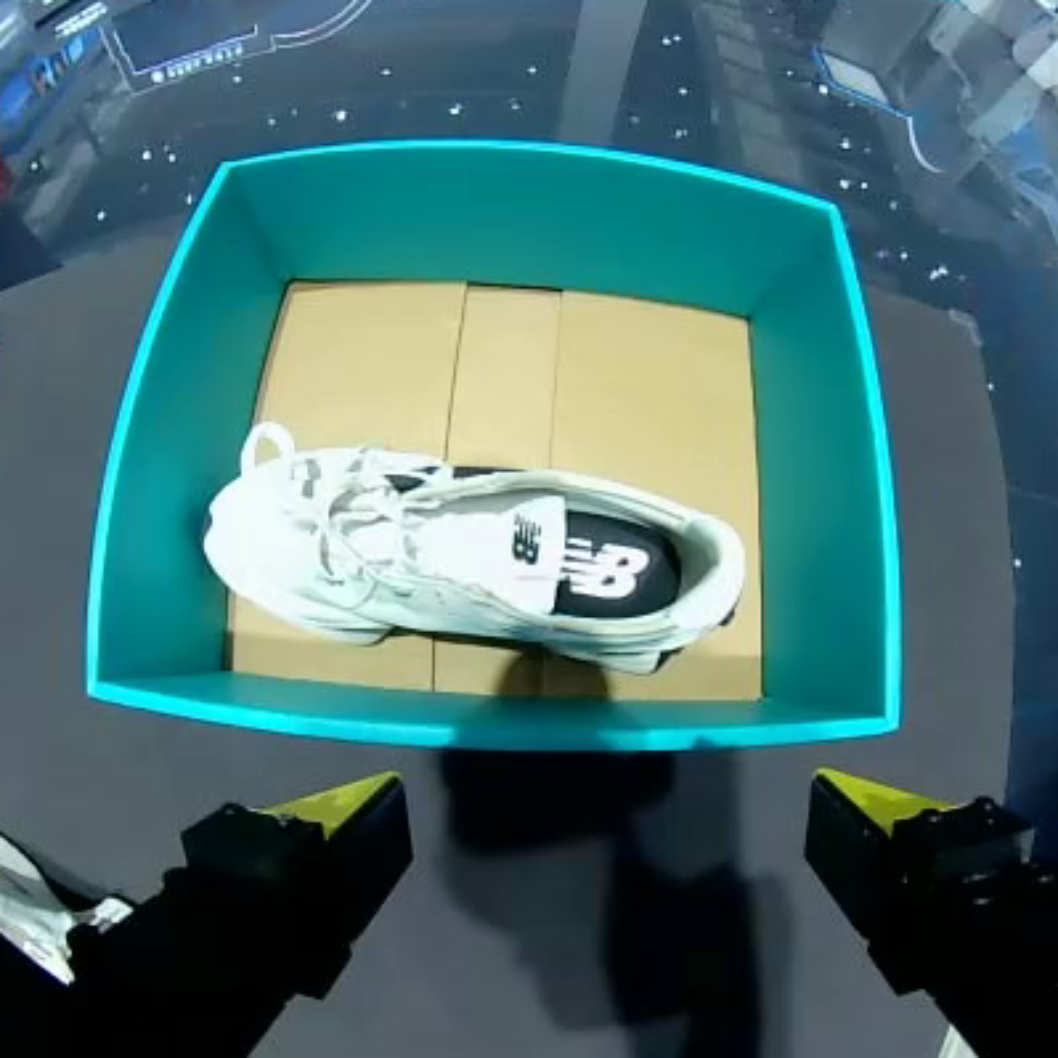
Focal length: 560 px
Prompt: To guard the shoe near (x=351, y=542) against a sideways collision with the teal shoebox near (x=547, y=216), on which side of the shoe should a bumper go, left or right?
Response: right

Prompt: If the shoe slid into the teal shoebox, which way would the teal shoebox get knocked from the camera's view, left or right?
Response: right

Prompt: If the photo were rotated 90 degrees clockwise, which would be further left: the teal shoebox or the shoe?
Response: the shoe

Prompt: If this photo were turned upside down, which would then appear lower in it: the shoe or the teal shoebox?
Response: the teal shoebox

